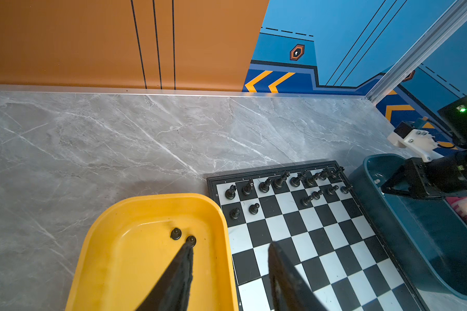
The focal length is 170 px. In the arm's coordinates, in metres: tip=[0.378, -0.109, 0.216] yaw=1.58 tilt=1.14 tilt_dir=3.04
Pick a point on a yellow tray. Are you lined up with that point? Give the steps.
Yellow tray: at (138, 269)
Where the gripper would land if it went straight down: (196, 280)
Gap right in the picture ≈ -0.080 m
Gap up in the picture ≈ 0.012 m
Picture right, in the arm's axes = (cos(yaw), sin(yaw)) = (cos(1.58), sin(1.58)) = (-0.009, 1.000)
Picture up, in the arm's axes = (-sin(yaw), cos(yaw)) = (-1.000, -0.009)
Move = gap right · picture right + gap up · picture up = -0.080 · (-0.009, 1.000) + 0.012 · (-1.000, -0.009) = (-0.011, -0.080) m
New position = tip + move = (0.378, -0.109) + (-0.011, -0.080) = (0.367, -0.189) m
Distance to move = √((-0.011)² + (-0.080)²) = 0.081 m
Lined up (within 0.02 m)? 0.081 ≥ 0.02, so no
